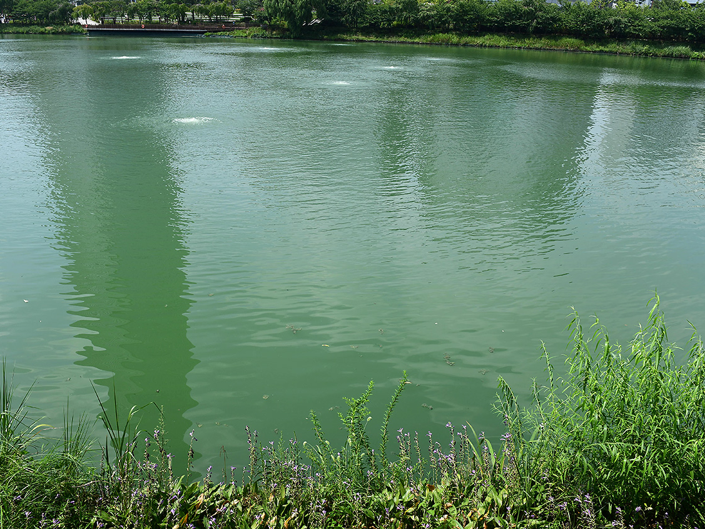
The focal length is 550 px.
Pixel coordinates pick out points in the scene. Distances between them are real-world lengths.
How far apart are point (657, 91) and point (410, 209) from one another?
2030 centimetres

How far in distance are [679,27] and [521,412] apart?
51685 millimetres

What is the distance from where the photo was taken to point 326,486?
3.11 m

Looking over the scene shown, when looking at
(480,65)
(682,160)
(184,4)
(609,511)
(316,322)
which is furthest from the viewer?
(184,4)

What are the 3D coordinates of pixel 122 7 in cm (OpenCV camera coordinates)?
(-2902, -3231, 6861)

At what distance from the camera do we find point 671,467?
9.77 ft

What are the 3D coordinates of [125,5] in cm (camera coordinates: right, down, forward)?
(-2889, -3284, 6924)

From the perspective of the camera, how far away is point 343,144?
13414 millimetres

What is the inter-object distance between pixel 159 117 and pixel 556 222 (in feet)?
38.2

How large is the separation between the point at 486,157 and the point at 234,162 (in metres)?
5.64

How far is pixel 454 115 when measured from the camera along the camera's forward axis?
1716cm

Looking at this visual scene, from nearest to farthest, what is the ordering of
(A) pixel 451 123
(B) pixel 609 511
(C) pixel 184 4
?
(B) pixel 609 511 → (A) pixel 451 123 → (C) pixel 184 4

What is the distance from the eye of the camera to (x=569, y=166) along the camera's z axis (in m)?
12.1

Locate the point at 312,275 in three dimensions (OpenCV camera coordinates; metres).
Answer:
(-0.51, 0.14, 6.96)

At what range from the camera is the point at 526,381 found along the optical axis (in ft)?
16.8

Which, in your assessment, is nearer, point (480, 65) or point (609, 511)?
point (609, 511)

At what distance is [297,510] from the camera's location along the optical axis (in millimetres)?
3024

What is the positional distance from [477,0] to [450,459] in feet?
191

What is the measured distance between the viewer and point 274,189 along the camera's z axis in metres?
9.96

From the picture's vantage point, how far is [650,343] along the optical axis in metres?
3.59

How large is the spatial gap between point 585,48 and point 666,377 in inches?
1930

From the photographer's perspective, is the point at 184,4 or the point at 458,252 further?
the point at 184,4

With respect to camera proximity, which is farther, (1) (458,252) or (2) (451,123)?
(2) (451,123)
